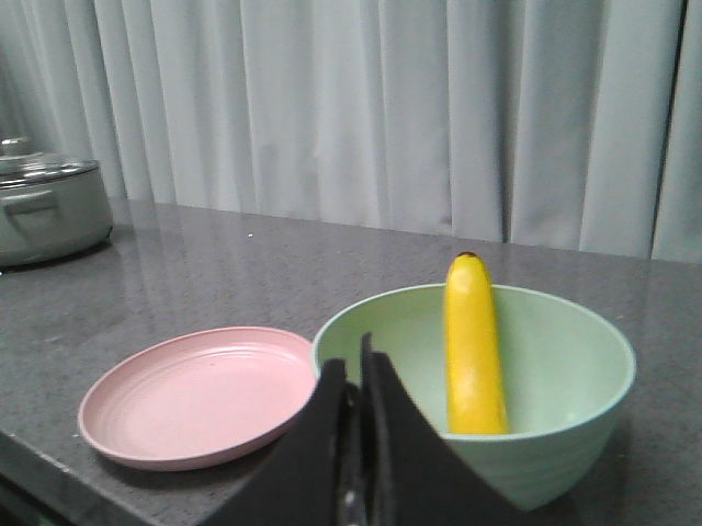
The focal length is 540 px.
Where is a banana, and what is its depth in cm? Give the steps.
Position in the image: (474, 375)
Edges: (446, 345), (497, 341)
Span in the image = sqrt((497 - 446)^2 + (345 - 341)^2) = 51 px
Actual span: about 3.7 cm
Depth = focal length * actual span / span in the image = 540 * 3.7 / 51 = 39.2 cm
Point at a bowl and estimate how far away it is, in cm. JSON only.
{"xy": [568, 364], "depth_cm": 38.9}
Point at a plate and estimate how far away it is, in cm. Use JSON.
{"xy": [205, 397], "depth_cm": 48.6}
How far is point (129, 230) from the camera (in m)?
1.085
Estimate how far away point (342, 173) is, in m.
0.976
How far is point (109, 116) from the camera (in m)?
1.371
